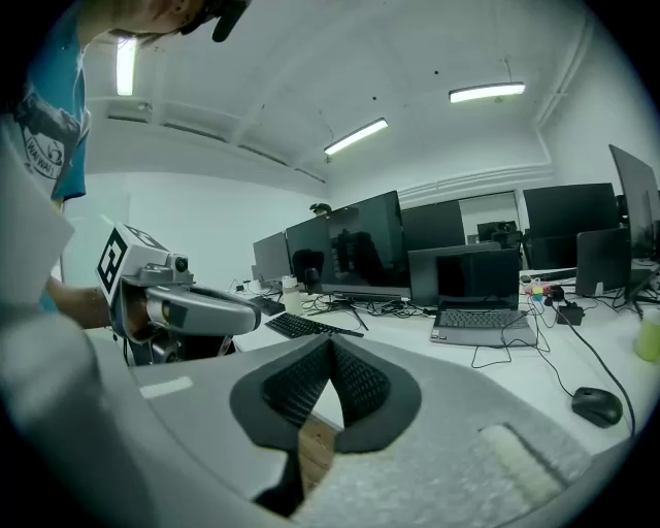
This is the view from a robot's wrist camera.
Prompt: in the picture how much farther away pixel x=391, y=153 is than pixel x=440, y=186
Report lengths in m. Roughly is fine. Format: JSON
Response: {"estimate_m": 0.4}

Prompt: Say whether pixel x=222, y=143 sits closer to the lens than pixel x=468, y=325 does. Format: JSON
Response: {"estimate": false}

Prompt: Which one is farther, camera-wise: pixel x=358, y=135 or pixel x=362, y=144? Format: JSON
Response: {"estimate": "pixel x=362, y=144"}

Prompt: Is distance camera to pixel x=434, y=284 smaller than 1 meter? Format: JSON
Response: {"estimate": true}

